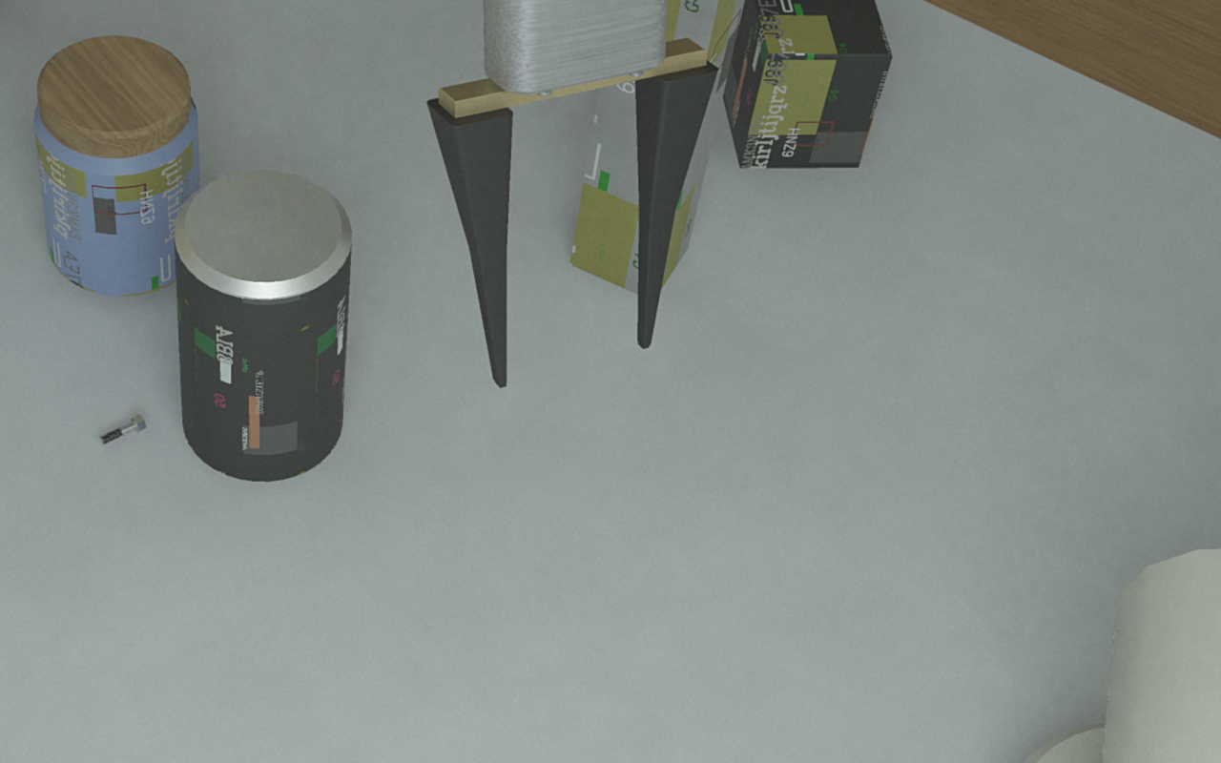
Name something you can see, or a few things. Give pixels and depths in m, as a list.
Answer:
- bolt (124, 429): 0.872 m
- can (262, 323): 0.788 m

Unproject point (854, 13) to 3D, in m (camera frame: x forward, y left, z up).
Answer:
(0.991, -0.114, 0.172)

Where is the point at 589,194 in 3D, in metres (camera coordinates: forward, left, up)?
(0.930, 0.009, 0.082)

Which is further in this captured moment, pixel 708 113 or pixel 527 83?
pixel 708 113

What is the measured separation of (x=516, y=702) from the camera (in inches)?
32.25

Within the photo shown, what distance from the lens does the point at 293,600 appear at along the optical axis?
835 mm

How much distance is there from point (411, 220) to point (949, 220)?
25.8 centimetres

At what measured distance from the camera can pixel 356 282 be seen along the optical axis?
37.20 inches

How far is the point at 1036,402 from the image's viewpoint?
95.1 centimetres

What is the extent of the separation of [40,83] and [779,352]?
0.338 meters

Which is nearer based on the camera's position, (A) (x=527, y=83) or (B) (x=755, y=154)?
(A) (x=527, y=83)

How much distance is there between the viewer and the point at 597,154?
0.910 metres

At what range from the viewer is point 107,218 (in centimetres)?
87.7

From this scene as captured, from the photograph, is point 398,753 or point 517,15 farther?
point 398,753

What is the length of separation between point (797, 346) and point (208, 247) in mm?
290

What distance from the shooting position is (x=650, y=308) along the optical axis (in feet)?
2.493

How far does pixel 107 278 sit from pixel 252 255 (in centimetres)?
14.7

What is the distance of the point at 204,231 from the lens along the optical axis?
78.9cm
